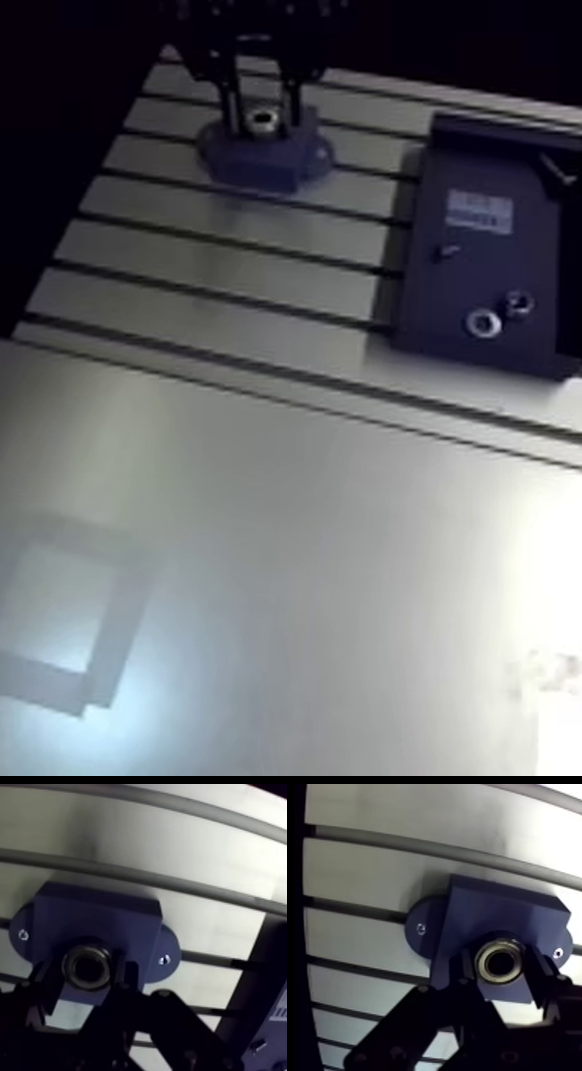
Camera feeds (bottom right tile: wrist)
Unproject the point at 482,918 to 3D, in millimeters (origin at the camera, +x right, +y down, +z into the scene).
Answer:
(26, -5, 168)

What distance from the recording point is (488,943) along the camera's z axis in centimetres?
16.7

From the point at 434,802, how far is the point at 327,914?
105 mm

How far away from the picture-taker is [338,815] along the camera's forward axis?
16.4cm

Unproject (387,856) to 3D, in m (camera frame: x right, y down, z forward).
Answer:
(-0.032, -0.044, 0.177)

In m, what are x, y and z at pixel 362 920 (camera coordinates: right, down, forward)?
(-0.053, -0.005, 0.198)

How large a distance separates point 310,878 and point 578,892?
183mm

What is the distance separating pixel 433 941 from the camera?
192 mm

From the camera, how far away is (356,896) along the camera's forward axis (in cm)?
18.9

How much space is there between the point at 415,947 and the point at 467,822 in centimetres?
8.7

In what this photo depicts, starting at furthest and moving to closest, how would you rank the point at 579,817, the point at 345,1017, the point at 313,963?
the point at 345,1017 → the point at 313,963 → the point at 579,817

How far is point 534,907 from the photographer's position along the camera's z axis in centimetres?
16.4

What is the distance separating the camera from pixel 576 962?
213 mm

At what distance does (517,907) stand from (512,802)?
6.4cm

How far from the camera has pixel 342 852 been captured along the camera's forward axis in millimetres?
175

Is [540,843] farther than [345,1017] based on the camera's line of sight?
No

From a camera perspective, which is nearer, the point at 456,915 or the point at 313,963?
the point at 456,915

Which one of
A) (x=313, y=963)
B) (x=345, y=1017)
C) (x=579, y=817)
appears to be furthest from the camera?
(x=345, y=1017)

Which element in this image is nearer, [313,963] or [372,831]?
[372,831]

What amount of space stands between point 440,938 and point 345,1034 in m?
0.152

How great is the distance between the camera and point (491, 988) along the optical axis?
0.631 feet

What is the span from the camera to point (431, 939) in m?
0.192

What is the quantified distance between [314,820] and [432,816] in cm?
7.5
